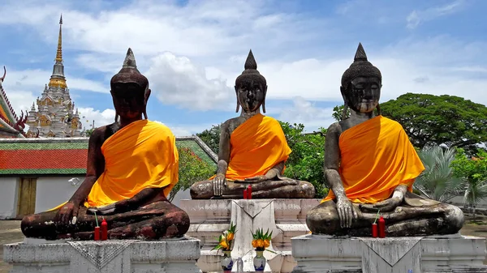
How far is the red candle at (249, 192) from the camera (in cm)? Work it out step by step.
Endpoints: (249, 184), (249, 199)
Real size ≈ 26.1 cm
Size in pixels = 199 - 184 = 15 px
Focal length ≈ 460 px
Depth = focal length × real size / size in pixels = 460 × 26.1 / 15 = 800.4 cm
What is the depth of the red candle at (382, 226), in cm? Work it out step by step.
Endpoints: (381, 216), (382, 237)
Real size ≈ 23.4 cm
Size in pixels = √((382 - 381)² + (237 - 216)²) = 21 px
Depth = focal length × real size / size in pixels = 460 × 23.4 / 21 = 512.6 cm
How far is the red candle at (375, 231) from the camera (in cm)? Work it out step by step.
Endpoints: (374, 223), (374, 237)
Real size ≈ 15.6 cm
Size in pixels = 237 - 223 = 14 px
Depth = focal length × real size / size in pixels = 460 × 15.6 / 14 = 512.6 cm
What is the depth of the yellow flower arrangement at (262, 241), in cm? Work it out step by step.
Endpoints: (261, 228), (261, 250)
Real size ≈ 28.8 cm
Size in pixels = 250 - 228 = 22 px
Depth = focal length × real size / size in pixels = 460 × 28.8 / 22 = 602.2 cm
